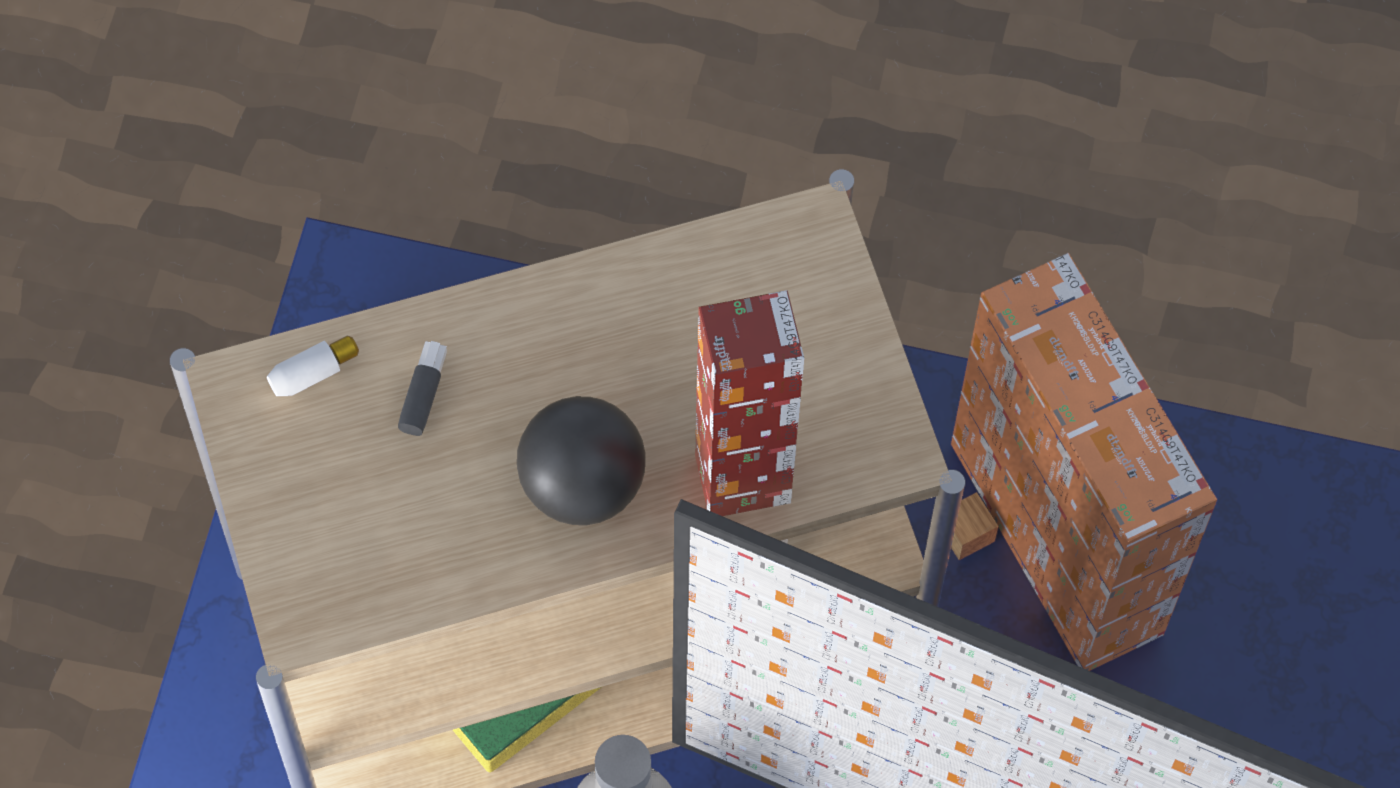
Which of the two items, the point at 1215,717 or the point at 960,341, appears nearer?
the point at 1215,717

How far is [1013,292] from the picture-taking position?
6.396ft

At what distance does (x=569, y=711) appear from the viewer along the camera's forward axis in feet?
6.759

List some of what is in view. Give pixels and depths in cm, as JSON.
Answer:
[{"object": "cube", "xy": [973, 527], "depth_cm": 210.3}]

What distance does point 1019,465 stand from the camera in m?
2.027

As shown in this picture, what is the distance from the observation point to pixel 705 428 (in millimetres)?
1719

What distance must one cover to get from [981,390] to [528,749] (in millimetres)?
346

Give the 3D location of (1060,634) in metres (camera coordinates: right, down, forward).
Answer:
(0.221, 0.147, 2.101)

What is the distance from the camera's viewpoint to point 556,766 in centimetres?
205.0

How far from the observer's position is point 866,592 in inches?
64.56

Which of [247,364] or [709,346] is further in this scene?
[247,364]

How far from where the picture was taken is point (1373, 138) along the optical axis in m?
3.249

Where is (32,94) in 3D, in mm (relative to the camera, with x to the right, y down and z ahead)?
(-633, -284, 3252)

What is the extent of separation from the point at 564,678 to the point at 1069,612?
33.3 centimetres

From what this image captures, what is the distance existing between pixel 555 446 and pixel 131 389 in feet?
4.795

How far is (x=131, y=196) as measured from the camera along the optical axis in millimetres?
3210

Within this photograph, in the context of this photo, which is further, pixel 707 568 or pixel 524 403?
pixel 524 403

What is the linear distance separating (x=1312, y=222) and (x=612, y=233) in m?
0.656
